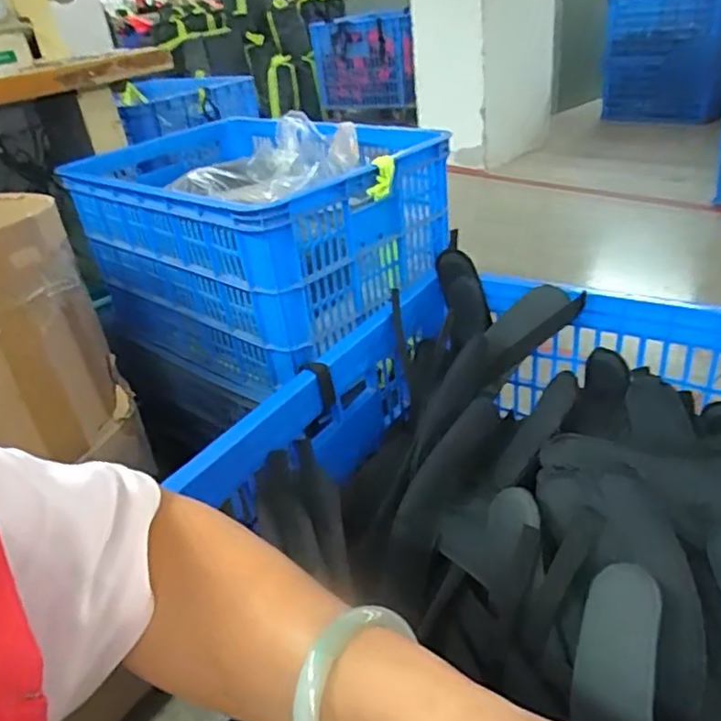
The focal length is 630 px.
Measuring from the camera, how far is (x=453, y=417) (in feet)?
2.659

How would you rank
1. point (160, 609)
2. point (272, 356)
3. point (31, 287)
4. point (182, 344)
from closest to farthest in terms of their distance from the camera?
point (160, 609) → point (31, 287) → point (272, 356) → point (182, 344)

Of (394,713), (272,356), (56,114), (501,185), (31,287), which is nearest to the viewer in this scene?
(394,713)

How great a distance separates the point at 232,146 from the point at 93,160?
26.9cm

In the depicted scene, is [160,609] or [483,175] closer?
[160,609]

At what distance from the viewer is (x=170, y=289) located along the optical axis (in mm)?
1010

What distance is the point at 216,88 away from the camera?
1.661 m

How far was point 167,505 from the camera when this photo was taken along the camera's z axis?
33.6 cm

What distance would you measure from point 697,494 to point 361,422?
0.427m

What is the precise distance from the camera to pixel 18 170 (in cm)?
137.3

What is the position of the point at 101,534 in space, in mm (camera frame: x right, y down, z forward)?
(-118, 79, 284)

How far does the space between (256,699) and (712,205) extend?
2.270 meters

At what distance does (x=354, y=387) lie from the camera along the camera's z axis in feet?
2.945

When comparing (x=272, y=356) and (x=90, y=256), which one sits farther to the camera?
(x=90, y=256)

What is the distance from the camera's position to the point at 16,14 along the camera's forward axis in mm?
1113

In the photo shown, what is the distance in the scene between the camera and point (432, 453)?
0.811m

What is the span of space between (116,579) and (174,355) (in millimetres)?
834

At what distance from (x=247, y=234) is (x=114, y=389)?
27.8 centimetres

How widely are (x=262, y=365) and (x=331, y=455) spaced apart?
0.173 meters

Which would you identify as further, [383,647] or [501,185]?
[501,185]

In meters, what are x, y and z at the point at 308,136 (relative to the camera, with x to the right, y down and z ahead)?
(-0.089, -0.382, 1.068)

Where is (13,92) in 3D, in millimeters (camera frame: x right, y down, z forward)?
(-581, -449, 1049)

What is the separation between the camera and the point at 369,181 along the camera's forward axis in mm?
845
